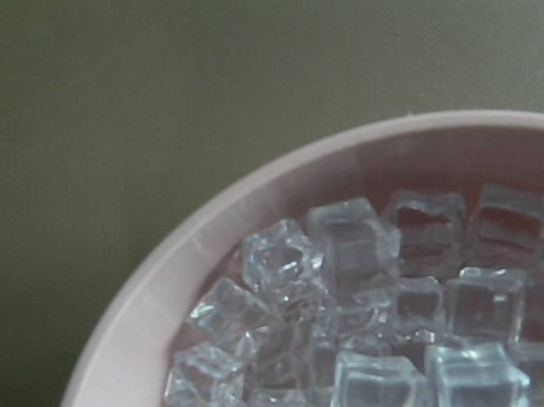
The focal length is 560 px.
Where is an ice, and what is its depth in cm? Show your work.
Pixel: (430, 223)
Edge pixels: (421, 275), (425, 194)
Apparent size = √((425 − 421)² + (275 − 194)²) = 81 px
Actual size ≈ 2.5 cm
Distance from the camera = focal length × actual size / apparent size = 560 × 2.5 / 81 = 17.3 cm
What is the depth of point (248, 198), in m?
0.13
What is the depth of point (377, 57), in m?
0.21
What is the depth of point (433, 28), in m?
0.21
